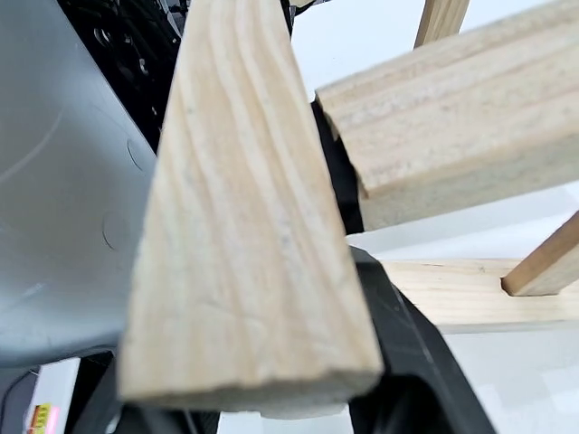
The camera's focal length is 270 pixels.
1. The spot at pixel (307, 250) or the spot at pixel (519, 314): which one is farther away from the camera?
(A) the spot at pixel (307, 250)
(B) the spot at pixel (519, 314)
(B)
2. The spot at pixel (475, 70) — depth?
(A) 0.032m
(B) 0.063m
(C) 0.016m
(B)
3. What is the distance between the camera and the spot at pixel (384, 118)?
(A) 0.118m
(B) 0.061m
(B)
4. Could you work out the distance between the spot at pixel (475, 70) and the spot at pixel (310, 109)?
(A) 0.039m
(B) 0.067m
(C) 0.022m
(A)
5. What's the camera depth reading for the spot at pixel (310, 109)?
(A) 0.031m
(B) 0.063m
(B)
